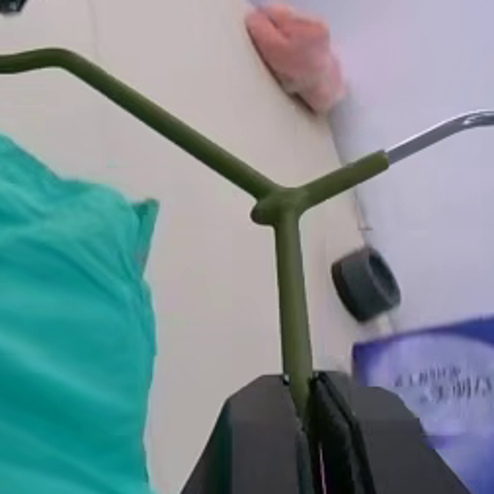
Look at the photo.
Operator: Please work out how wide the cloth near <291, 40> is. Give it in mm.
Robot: 66
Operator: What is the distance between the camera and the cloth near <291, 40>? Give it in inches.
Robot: 30
